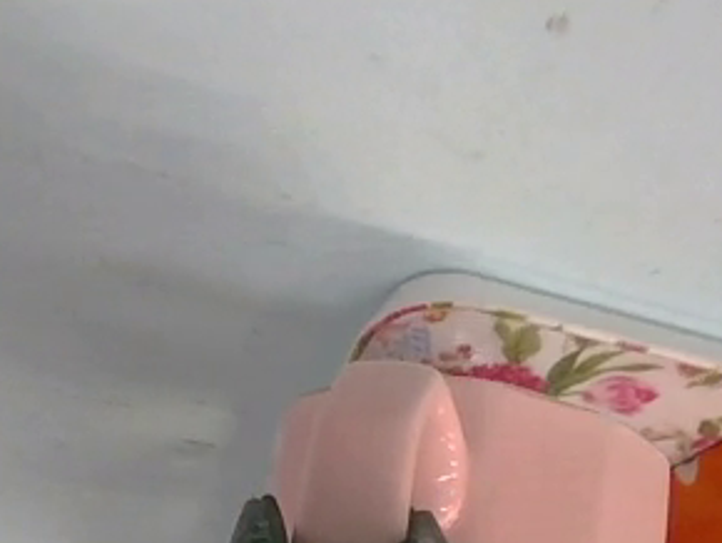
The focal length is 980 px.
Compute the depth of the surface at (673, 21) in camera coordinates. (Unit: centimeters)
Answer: 19.0
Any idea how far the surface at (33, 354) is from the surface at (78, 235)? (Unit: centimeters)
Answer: 5.2
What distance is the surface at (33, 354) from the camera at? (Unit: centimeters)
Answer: 27.2
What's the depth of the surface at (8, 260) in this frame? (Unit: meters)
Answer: 0.246
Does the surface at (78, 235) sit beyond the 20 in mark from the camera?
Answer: No
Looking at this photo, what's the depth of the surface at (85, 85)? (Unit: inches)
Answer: 8.2
